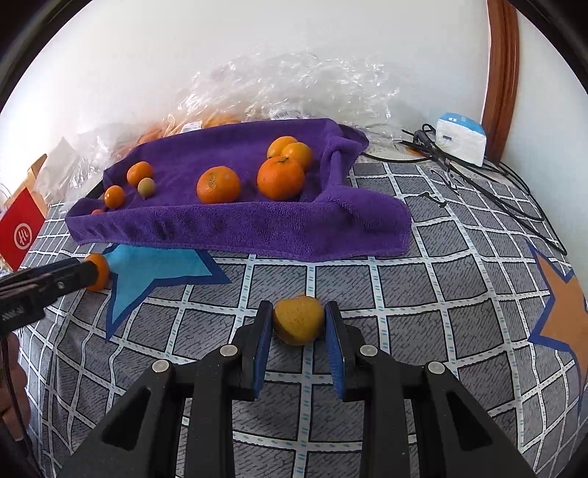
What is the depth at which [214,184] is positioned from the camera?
0.18 meters

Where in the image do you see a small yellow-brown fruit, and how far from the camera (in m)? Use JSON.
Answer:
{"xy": [298, 321], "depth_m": 0.103}

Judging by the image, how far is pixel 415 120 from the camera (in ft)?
1.24

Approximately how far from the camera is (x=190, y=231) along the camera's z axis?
0.514ft

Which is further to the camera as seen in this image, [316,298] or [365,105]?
[365,105]

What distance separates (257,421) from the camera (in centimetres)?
8.8

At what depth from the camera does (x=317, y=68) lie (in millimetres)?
288

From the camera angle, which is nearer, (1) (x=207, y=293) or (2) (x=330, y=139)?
(1) (x=207, y=293)

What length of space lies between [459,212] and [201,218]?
22.8cm

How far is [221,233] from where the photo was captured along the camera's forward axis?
0.15 metres

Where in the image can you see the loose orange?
[100,271]

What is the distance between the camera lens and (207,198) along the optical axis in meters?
0.18

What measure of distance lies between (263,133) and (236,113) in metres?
0.13

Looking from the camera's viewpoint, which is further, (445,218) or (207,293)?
(445,218)

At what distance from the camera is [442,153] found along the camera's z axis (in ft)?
0.90

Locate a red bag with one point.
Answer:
(18, 228)

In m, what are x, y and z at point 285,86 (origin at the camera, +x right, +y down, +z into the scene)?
(-0.023, -0.285, 0.319)

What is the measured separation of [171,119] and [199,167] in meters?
0.22

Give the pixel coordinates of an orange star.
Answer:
(562, 309)

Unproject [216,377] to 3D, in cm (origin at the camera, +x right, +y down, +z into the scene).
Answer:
(-2.6, 4.0, 6.1)

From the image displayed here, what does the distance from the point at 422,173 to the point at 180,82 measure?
508mm
